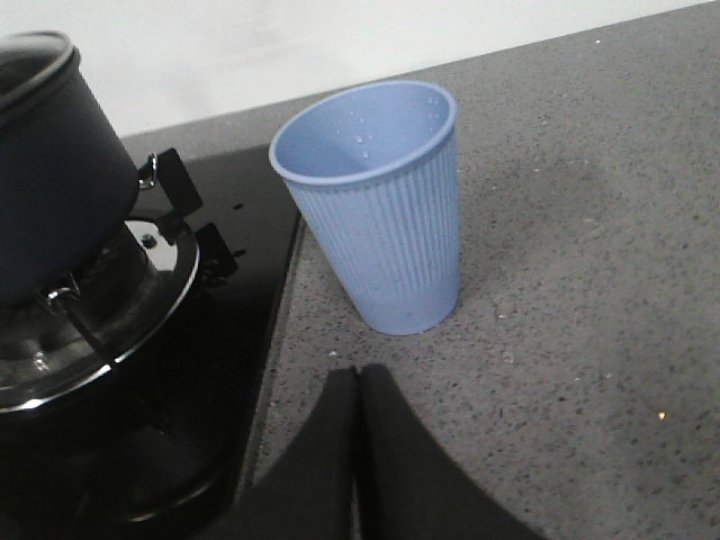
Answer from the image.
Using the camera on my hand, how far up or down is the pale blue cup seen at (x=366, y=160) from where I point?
0.018m up.
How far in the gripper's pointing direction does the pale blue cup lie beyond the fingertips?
0.189m.
